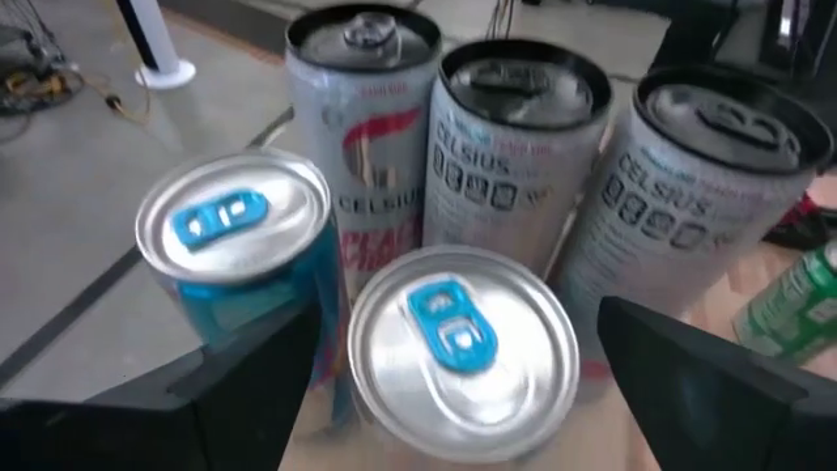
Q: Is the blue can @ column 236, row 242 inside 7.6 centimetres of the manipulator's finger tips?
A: yes
